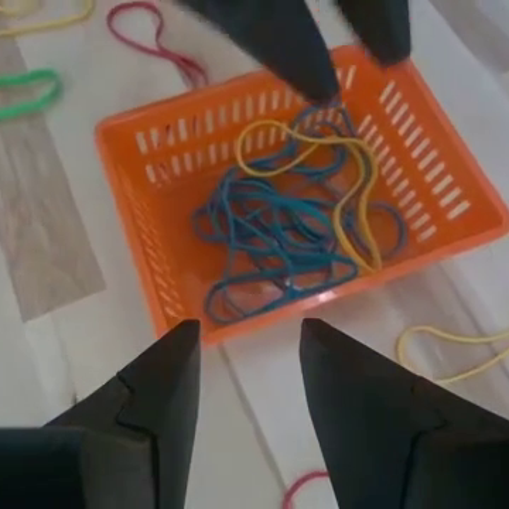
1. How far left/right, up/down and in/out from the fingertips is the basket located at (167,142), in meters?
Left 0.03 m, up 0.03 m, forward 0.14 m.
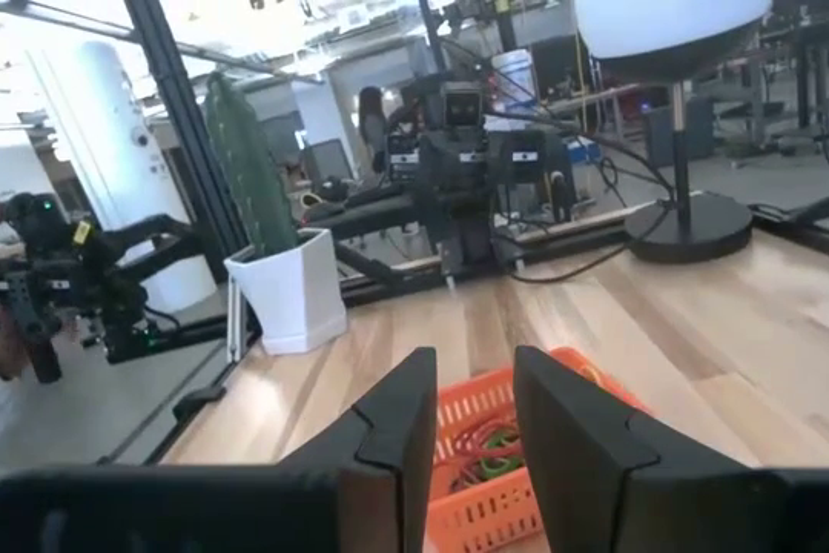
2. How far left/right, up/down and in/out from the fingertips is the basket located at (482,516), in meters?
Right 0.02 m, down 0.16 m, forward 0.11 m.
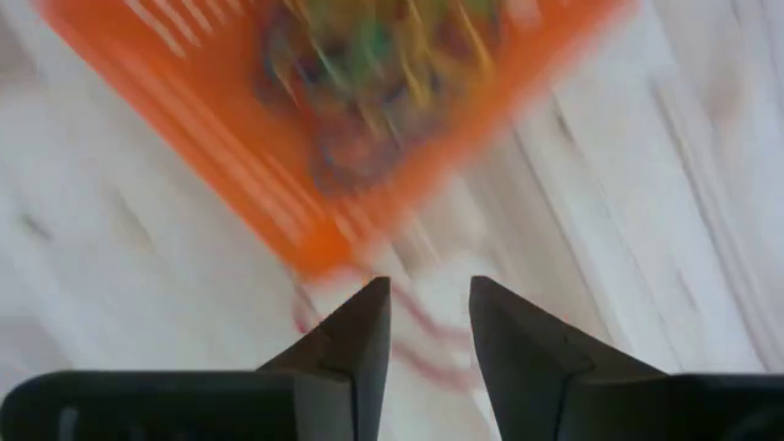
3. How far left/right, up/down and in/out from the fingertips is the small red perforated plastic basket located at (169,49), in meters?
Left 0.10 m, up 0.07 m, forward 0.08 m.
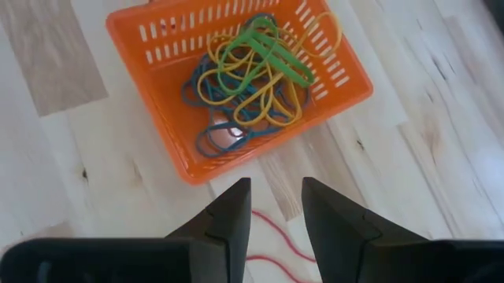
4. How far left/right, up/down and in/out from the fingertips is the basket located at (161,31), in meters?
Left 0.08 m, up 0.07 m, forward 0.10 m.
